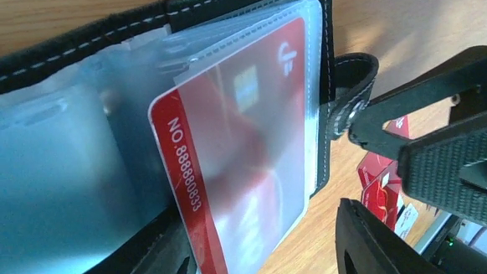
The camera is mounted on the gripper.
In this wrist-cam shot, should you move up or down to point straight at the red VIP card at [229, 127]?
In my own camera frame, to point at the red VIP card at [229, 127] I have to go up.

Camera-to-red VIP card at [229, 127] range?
The distance between the lens and the red VIP card at [229, 127] is 3.2 inches.

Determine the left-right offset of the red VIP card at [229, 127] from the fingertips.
Centering the tool tip on the red VIP card at [229, 127] calls for a sideways translation of 0.4 inches to the left.

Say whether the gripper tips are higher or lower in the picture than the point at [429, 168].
The gripper tips are lower in the picture.

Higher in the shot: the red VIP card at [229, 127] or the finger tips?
In the shot, the red VIP card at [229, 127] appears higher than the finger tips.

